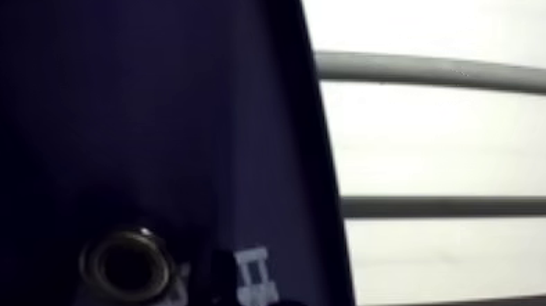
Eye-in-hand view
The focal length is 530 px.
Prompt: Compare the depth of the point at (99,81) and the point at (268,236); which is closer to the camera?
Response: the point at (99,81)

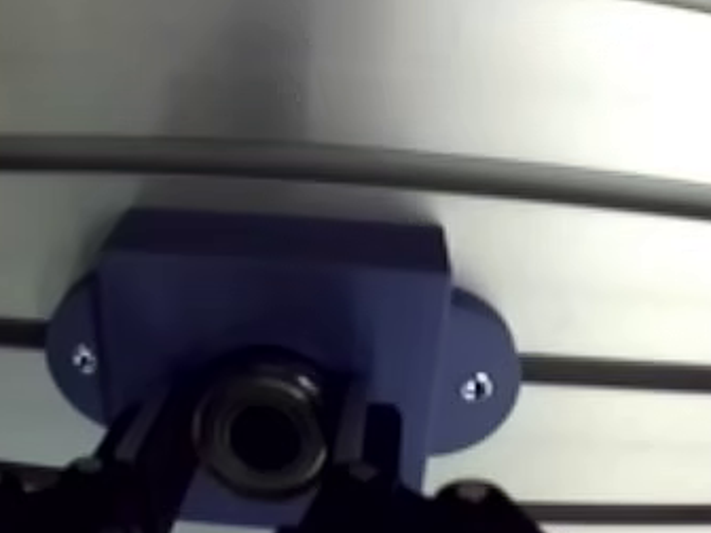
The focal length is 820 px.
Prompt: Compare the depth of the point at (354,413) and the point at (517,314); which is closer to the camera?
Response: the point at (354,413)

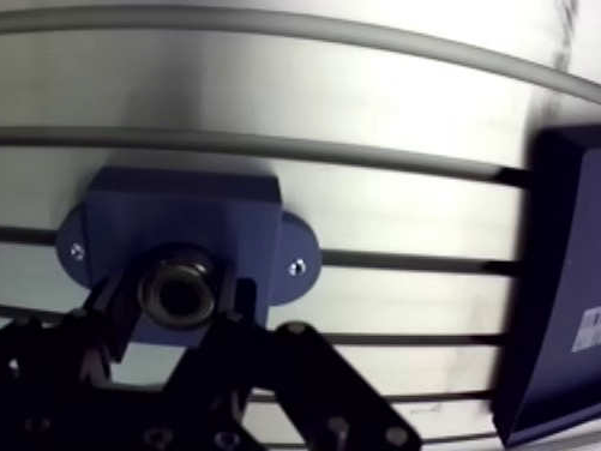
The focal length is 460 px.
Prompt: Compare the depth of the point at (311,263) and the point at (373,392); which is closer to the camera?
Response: the point at (373,392)

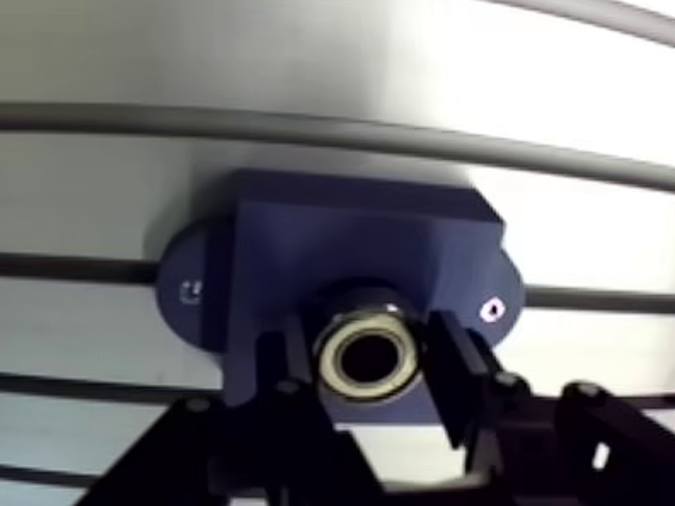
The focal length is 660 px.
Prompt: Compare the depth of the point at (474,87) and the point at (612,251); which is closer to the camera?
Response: the point at (474,87)

